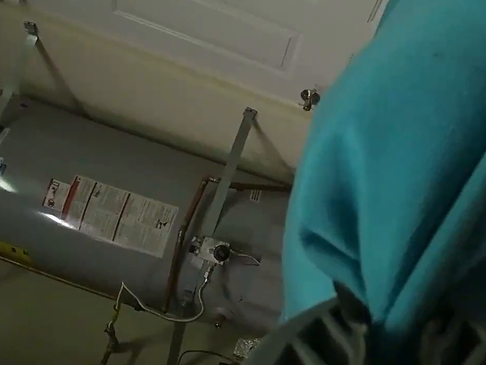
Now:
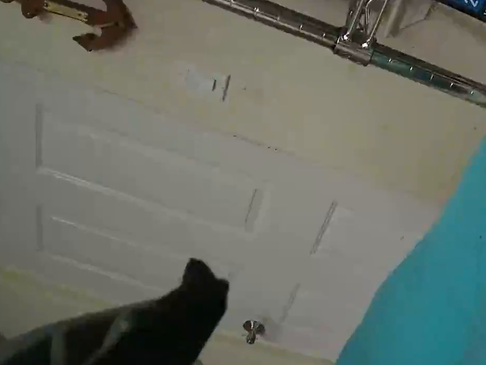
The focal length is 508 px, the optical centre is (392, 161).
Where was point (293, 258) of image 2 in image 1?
[351, 25]
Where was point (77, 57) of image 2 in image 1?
out of view
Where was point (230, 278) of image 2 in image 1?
[290, 44]
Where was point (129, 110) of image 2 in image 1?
out of view
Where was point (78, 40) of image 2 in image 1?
out of view
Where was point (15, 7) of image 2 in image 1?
out of view
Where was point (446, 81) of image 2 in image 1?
out of view
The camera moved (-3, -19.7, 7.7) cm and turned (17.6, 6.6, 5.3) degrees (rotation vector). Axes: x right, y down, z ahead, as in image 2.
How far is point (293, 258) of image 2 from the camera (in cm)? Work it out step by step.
Match in image 1: (351, 25)
Lens distortion: small
Without the rotation = (351, 25) rotated by (-17.6, -6.6, -5.3) degrees = (288, 190)
Shift in y = 190 − 258 = -68 px
Pixels from centre = 190 − 161 = 29 px
Depth = (focal length × move down − pixels from centre × move ahead) ÷ shift = (508 × (-19.7) − 29 × 7.7) ÷ (-68) = (-10007.6 − 223.3) ÷ (-68) = -10230.9 ÷ (-68) = 150.5 cm
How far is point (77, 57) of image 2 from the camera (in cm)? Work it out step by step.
Match in image 1: out of view, so can't triangulate
Depth by eye ≈ 109.6 cm
